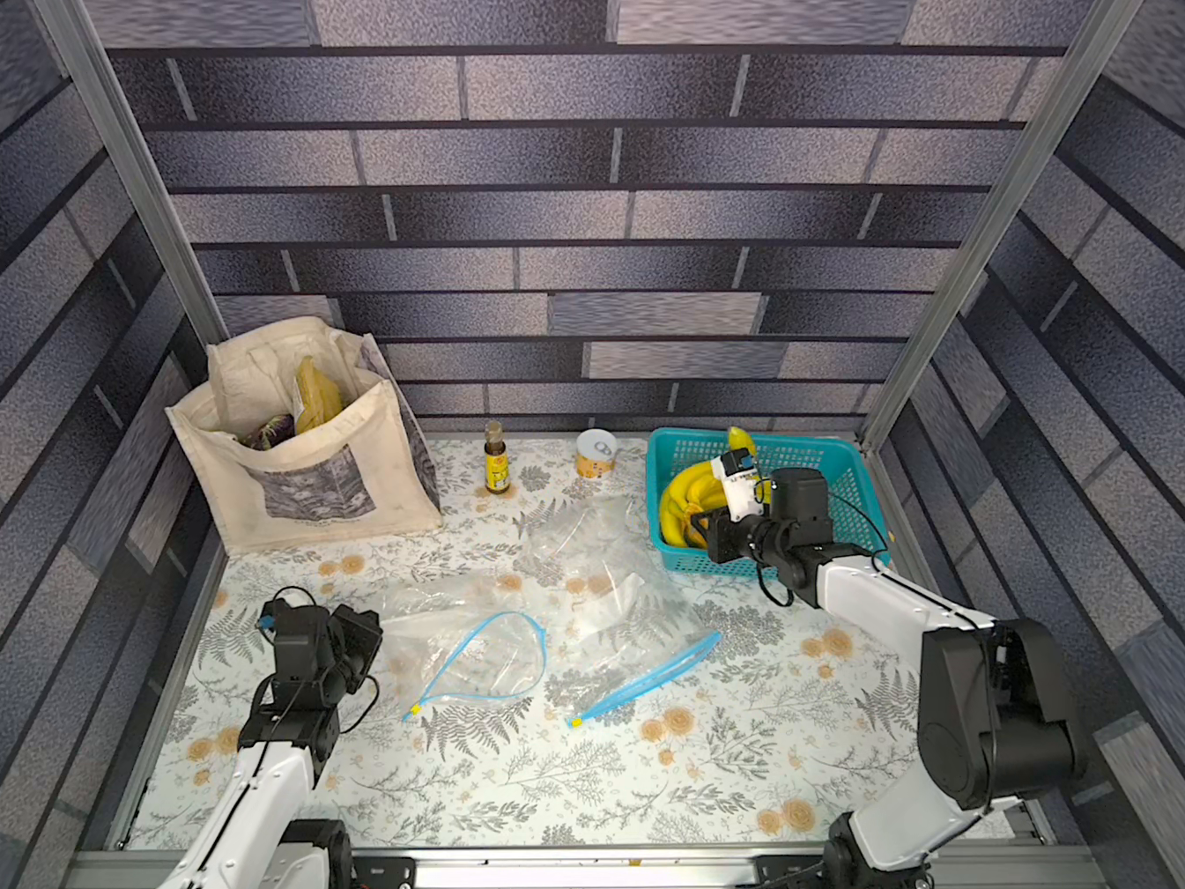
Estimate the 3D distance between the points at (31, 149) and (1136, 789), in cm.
142.1
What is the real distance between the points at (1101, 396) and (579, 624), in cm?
71.6
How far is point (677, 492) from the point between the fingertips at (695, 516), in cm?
5.2
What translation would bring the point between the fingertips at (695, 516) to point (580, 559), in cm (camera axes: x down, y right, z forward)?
7.4, -16.4, 10.0
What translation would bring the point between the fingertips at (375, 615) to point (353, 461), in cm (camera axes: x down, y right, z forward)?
-21.4, -4.1, 3.6
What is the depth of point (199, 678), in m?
0.924
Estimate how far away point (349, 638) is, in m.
0.776
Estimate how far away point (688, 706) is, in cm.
90.4
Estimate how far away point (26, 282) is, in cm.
69.2
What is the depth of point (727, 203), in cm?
93.5
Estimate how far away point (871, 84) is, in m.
0.816
